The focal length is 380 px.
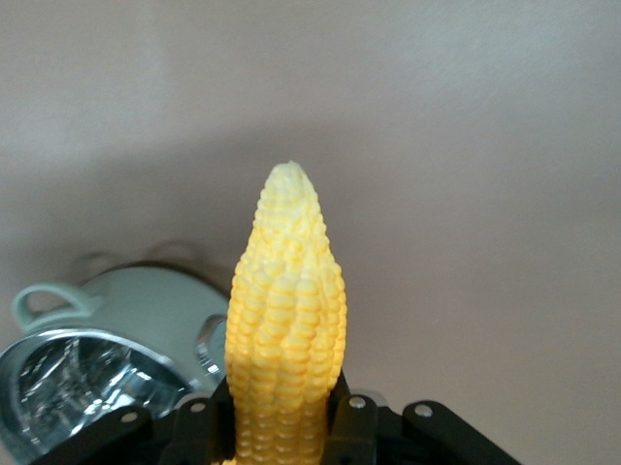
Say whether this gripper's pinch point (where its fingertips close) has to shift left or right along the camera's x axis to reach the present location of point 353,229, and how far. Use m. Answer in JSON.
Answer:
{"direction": "right", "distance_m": 0.053}

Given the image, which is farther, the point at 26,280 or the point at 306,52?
the point at 26,280

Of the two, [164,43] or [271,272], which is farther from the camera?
[164,43]

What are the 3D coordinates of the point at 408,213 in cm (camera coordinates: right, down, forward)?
(9.7, -2.1, 38.1)

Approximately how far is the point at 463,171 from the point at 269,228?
0.953 feet

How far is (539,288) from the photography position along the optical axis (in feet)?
1.286

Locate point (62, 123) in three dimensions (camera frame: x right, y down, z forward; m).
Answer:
(-0.263, -0.116, 0.391)

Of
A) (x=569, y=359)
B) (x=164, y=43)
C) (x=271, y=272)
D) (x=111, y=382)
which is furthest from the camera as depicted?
(x=111, y=382)

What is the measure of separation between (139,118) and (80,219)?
0.145m

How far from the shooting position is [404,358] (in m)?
0.443

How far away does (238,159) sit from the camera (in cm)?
38.3

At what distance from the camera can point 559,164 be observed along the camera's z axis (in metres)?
0.347

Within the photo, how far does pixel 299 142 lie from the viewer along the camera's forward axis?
1.214 feet

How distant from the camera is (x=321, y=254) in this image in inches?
4.90

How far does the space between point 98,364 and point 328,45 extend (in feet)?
1.433

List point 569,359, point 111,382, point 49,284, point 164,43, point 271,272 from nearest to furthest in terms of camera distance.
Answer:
point 271,272 → point 49,284 → point 164,43 → point 569,359 → point 111,382

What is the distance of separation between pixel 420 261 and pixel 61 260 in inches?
16.69

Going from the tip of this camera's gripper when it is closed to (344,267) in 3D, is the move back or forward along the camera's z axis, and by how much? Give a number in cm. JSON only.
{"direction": "forward", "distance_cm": 24.7}

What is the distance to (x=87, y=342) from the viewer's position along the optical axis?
0.431 m

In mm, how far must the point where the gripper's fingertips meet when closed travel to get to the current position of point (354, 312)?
273

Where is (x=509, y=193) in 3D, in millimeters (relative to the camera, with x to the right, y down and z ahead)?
(191, -40, 362)

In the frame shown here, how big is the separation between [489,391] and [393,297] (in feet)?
0.564

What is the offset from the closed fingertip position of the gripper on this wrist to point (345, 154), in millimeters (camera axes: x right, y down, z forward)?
(43, -138, 205)

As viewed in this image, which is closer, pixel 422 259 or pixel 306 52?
pixel 306 52

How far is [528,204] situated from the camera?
0.364 m

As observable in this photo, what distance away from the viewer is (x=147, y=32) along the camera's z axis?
0.350 m
